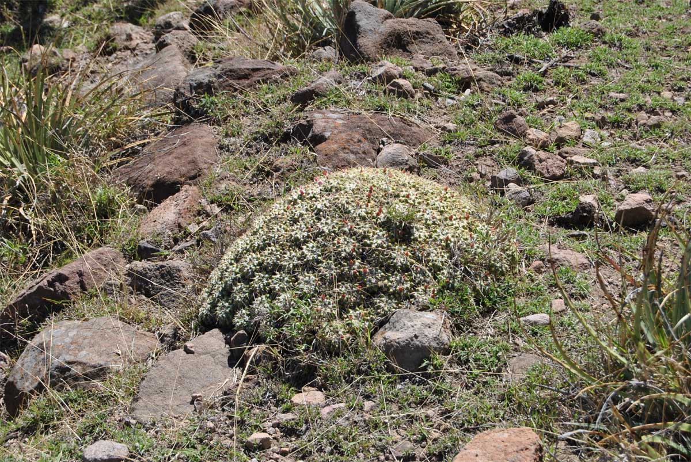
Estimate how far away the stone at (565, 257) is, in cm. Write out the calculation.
Edge pixels: (546, 254), (590, 264)
True size ≈ 26.4 cm
Size in pixels = √((590 - 546)² + (264 - 254)²) = 45 px
Focal length ≈ 660 px
Depth = focal length × true size / size in pixels = 660 × 26.4 / 45 = 387.2 cm
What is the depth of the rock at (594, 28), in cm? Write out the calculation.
Edge pixels: (582, 23), (603, 35)
True size ≈ 23.2 cm
Size in pixels = √((603 - 582)² + (35 - 23)²) = 24 px
Depth = focal length × true size / size in pixels = 660 × 23.2 / 24 = 638.0 cm
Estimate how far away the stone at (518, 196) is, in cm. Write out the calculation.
Edge pixels: (504, 188), (532, 202)
True size ≈ 21.2 cm
Size in pixels = √((532 - 504)² + (202 - 188)²) = 31 px
Depth = focal length × true size / size in pixels = 660 × 21.2 / 31 = 451.4 cm
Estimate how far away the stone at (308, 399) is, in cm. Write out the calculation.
Edge pixels: (291, 397), (325, 399)
True size ≈ 16.7 cm
Size in pixels = √((325 - 291)² + (399 - 397)²) = 34 px
Depth = focal length × true size / size in pixels = 660 × 16.7 / 34 = 324.2 cm
